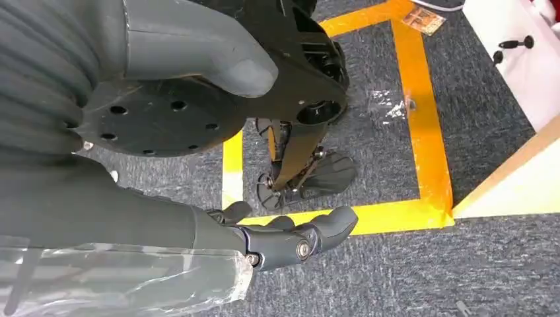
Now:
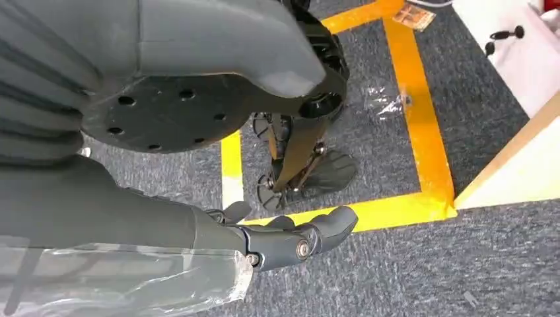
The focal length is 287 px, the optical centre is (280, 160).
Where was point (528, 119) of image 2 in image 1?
[533, 131]
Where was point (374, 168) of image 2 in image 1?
[374, 172]
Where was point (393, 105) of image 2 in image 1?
[396, 109]
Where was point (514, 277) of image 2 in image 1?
[508, 289]
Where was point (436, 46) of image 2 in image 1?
[444, 51]
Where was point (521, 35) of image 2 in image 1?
[530, 46]
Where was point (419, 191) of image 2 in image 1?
[417, 197]
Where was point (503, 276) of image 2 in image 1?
[497, 287]
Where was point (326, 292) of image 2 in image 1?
[320, 293]
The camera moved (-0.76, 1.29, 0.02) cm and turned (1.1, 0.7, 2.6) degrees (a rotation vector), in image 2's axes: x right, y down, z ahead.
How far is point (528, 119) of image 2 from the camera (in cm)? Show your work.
In image 1: (533, 131)
Lens distortion: small
Corrected for the turn = (533, 131) rotated by (-1.1, -0.7, -2.6) degrees = (525, 126)
Shift in y = 126 - 119 = 7 px, too small to triangulate
Depth by eye ≈ 57.8 cm
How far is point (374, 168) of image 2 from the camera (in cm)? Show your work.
In image 1: (374, 172)
Lens distortion: small
Corrected for the turn = (374, 172) rotated by (-1.1, -0.7, -2.6) degrees = (371, 173)
Shift in y = 173 - 168 = 5 px, too small to triangulate
Depth by eye ≈ 66.5 cm
